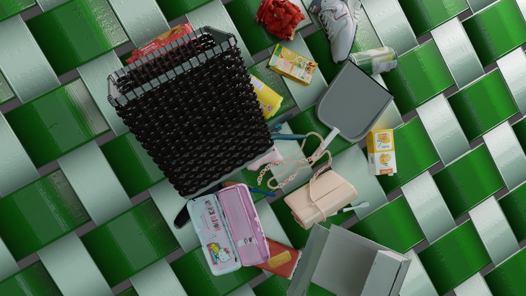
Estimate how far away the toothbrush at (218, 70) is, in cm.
94.6
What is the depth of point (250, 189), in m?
0.953
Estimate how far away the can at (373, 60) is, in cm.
98.5
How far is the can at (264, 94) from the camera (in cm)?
93.6
